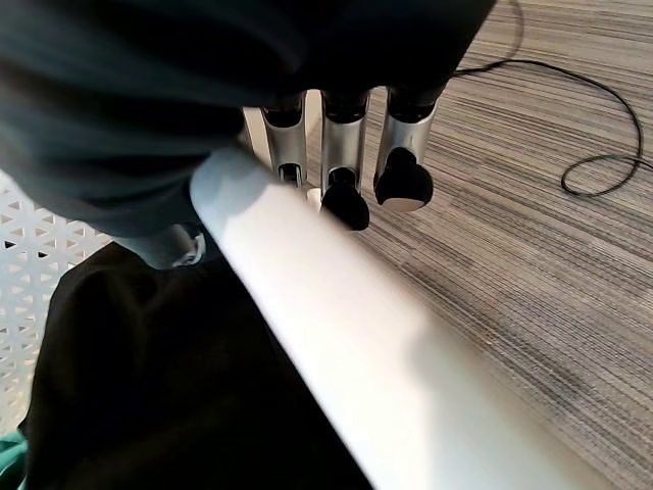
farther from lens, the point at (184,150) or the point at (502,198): The point at (502,198)
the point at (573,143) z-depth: 57.6 centimeters
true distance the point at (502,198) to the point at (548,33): 39.0 centimeters
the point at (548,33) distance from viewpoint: 66.7 centimeters
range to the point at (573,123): 58.7 centimeters
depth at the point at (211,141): 6.2 centimeters
